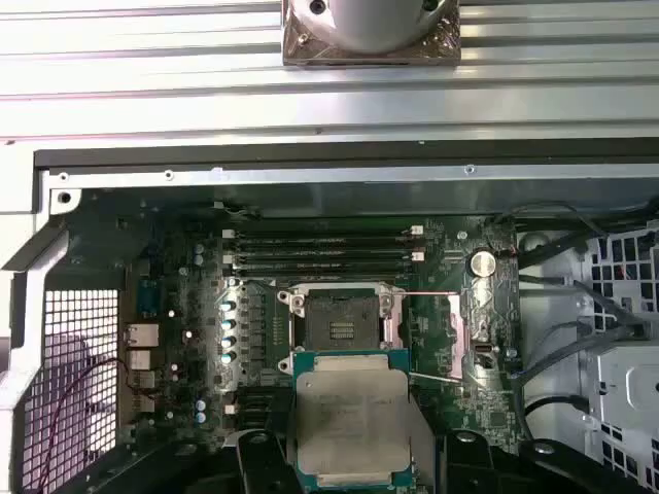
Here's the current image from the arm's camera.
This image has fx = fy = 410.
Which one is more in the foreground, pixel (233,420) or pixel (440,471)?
Pixel (440,471) is the nearer one.
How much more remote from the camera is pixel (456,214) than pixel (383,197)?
Around 6.5 cm deeper.
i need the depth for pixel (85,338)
The camera is 25.7 cm from pixel (85,338).
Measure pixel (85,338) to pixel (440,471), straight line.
Just about 23.7 cm.
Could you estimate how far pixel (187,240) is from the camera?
Roughly 33.6 cm from the viewpoint.
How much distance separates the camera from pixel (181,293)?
Its depth is about 33.2 cm.
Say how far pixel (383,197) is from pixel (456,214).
About 9.5 cm apart.
